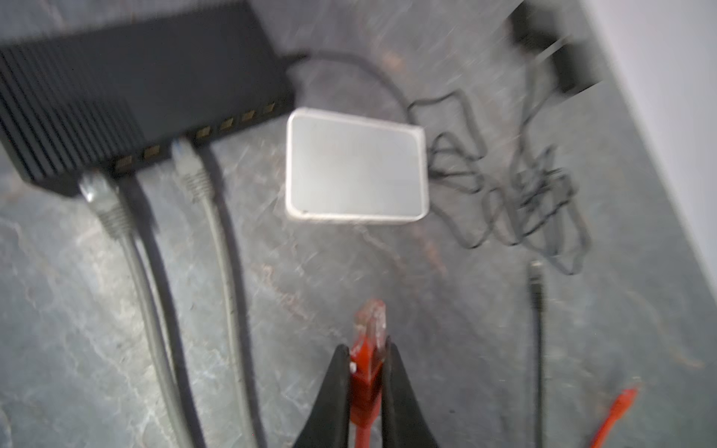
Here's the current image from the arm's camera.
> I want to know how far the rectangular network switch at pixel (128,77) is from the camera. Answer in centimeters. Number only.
13.7
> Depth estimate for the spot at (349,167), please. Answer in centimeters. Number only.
17.7
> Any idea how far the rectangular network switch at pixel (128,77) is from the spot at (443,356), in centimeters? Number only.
27.0
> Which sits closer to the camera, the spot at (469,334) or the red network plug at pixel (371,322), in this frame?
red network plug at pixel (371,322)
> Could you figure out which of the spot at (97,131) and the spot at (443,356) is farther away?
spot at (443,356)
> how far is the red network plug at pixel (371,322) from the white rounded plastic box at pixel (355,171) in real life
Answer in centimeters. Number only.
11.1
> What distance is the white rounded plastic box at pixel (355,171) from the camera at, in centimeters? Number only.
17.8
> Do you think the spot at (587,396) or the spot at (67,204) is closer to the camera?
spot at (67,204)
